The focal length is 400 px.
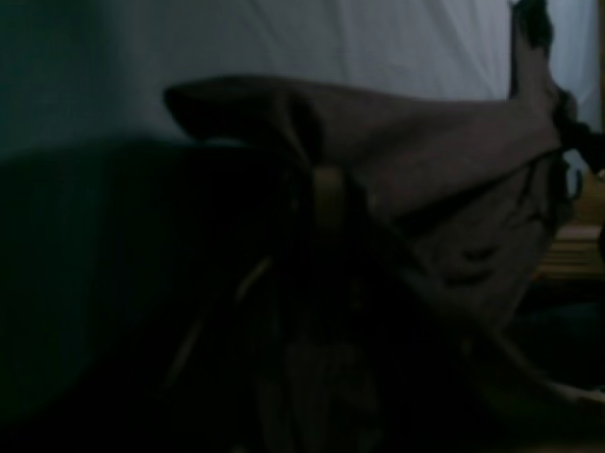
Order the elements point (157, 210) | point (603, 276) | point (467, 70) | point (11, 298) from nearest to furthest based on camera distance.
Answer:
point (11, 298) < point (157, 210) < point (467, 70) < point (603, 276)

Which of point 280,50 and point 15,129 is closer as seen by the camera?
point 15,129

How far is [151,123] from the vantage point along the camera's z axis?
0.145 meters

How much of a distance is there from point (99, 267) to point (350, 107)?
151 millimetres

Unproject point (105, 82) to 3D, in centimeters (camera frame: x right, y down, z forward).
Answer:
(-6.4, -4.7, 13.4)

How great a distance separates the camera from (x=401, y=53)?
0.873 ft

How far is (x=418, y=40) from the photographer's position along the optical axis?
28.1 cm

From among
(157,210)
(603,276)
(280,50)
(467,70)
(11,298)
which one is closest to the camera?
(11,298)

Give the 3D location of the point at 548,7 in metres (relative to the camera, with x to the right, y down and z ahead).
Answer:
(0.338, -0.301, 0.533)

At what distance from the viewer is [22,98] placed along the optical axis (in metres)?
0.118

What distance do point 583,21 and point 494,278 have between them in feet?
2.016

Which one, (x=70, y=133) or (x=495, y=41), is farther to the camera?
(x=495, y=41)

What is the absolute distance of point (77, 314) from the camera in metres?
0.129

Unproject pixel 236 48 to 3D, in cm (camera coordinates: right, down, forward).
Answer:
(-2.7, -7.4, 17.1)

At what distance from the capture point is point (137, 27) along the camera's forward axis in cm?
14.1

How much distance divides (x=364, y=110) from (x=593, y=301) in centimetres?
92.5

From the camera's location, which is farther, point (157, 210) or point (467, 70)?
point (467, 70)

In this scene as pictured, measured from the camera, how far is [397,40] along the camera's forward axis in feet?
0.857

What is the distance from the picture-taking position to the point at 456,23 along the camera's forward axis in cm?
32.8

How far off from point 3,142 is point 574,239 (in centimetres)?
105.2

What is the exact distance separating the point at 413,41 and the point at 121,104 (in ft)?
0.699

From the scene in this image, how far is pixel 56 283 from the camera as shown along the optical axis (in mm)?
125

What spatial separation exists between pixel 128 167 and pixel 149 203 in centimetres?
1.4
